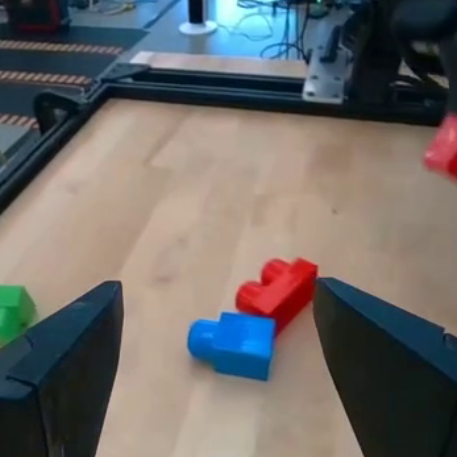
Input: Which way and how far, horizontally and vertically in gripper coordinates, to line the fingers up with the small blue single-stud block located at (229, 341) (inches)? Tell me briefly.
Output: You'd move 0.9 inches right and 4.4 inches down.
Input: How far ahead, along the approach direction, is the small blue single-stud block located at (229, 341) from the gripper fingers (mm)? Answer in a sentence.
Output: The approach-axis offset between the TCP and the small blue single-stud block located at (229, 341) is 150 millimeters.
